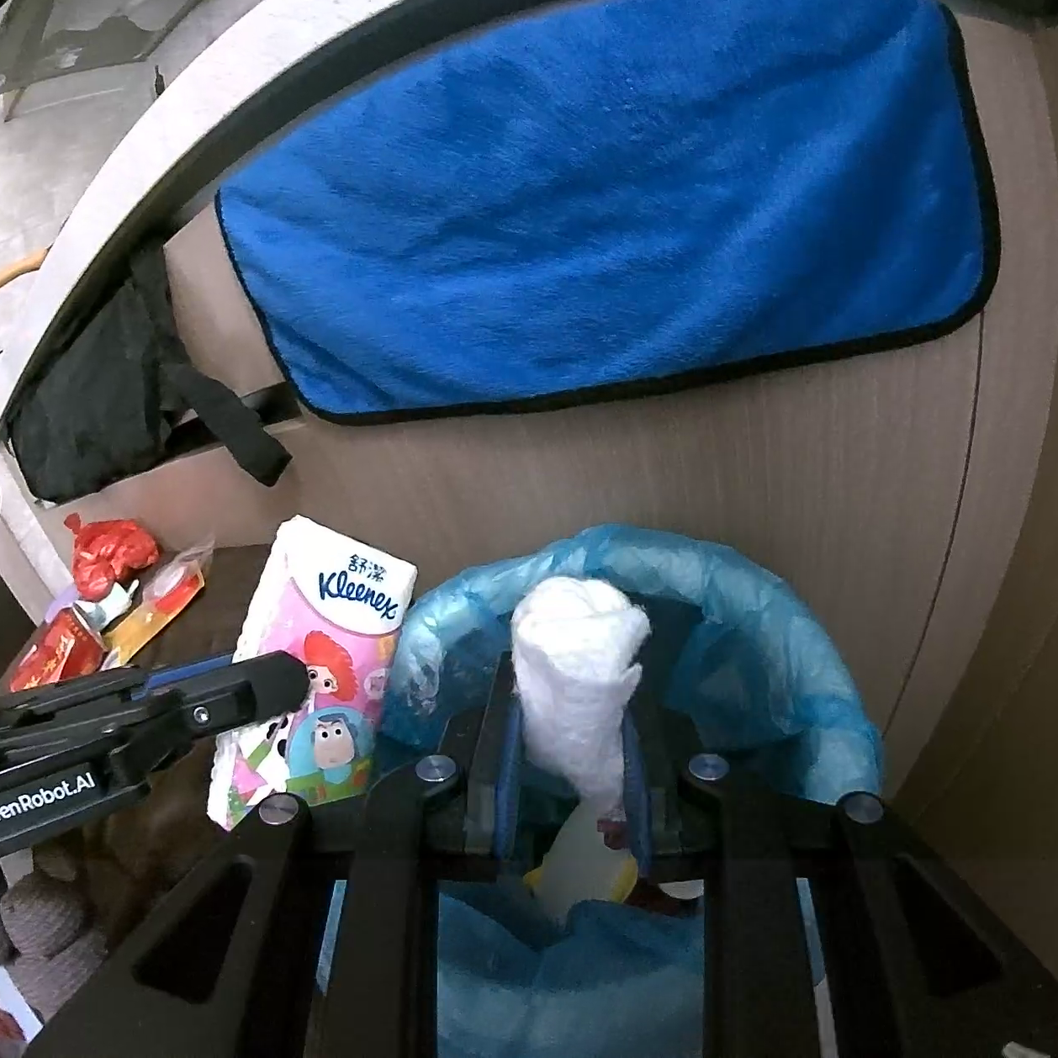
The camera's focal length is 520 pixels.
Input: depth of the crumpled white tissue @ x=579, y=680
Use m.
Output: Maybe 0.096 meters.
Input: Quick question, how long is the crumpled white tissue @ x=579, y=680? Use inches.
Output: Around 1.8 inches, longest side.
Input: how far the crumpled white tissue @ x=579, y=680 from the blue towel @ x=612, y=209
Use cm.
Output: It's about 16.8 centimeters.
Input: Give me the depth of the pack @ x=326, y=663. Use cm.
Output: 15.9 centimeters.
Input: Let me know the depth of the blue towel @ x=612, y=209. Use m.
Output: Approximately 0.168 meters.
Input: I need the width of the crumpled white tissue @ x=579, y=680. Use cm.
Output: About 2.3 centimeters, judging by the image.
